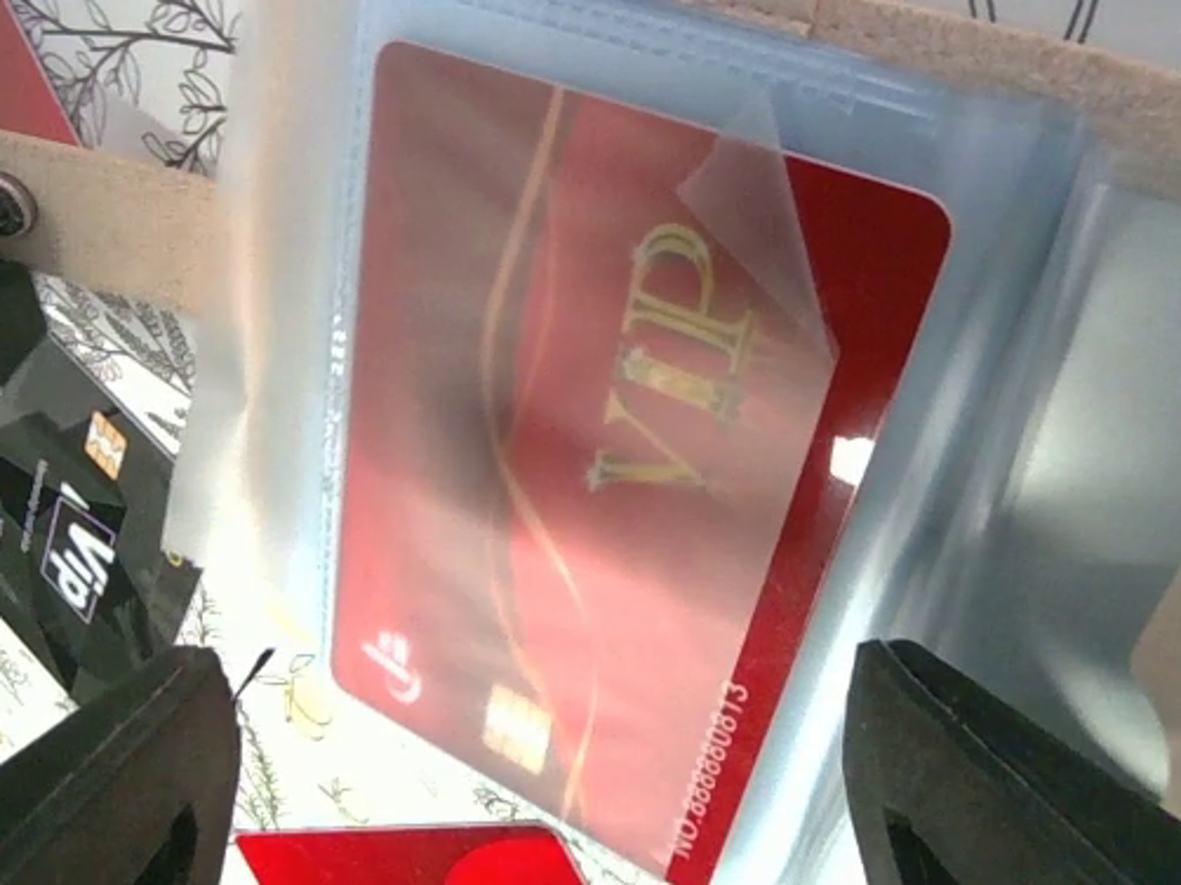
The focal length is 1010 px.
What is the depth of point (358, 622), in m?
0.129
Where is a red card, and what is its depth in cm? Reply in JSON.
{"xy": [612, 424], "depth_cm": 9.8}
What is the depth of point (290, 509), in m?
0.131
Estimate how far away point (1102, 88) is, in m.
0.076
